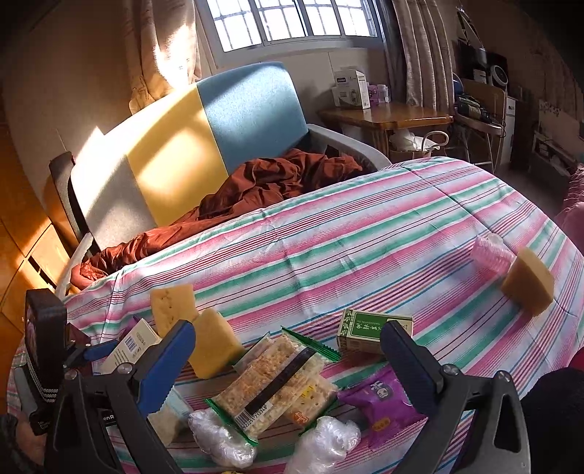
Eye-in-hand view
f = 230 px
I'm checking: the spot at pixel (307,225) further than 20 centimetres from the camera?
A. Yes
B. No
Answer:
A. Yes
